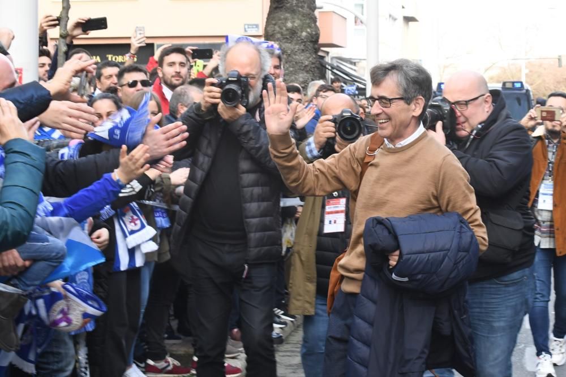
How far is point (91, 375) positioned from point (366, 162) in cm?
246

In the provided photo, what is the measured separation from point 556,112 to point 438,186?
11.5 ft

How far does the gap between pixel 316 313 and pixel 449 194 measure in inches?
61.7

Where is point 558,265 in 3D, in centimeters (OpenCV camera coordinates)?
(222, 62, 692)

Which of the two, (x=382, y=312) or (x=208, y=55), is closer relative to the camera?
(x=382, y=312)

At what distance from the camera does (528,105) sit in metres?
21.5

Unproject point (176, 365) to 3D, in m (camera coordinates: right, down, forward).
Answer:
(-0.81, 1.35, 6.55)

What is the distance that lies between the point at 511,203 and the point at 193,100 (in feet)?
8.84

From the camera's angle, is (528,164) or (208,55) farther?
(208,55)

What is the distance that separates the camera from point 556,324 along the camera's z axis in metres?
7.09

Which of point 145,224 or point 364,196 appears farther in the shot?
point 145,224

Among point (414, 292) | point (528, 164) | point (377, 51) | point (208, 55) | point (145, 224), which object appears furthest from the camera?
point (377, 51)

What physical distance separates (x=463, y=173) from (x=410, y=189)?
262mm

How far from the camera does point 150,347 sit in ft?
21.3

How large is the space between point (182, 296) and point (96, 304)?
11.6ft

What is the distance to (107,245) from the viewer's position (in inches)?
206

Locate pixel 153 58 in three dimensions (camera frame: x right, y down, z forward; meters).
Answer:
(-1.46, -1.47, 9.69)

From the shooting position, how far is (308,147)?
17.5ft

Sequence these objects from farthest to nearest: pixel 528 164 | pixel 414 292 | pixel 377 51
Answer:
pixel 377 51 → pixel 528 164 → pixel 414 292

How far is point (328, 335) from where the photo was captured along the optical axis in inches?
169

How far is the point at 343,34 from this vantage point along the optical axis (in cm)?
2930

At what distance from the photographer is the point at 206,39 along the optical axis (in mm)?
23797

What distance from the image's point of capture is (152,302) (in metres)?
6.64
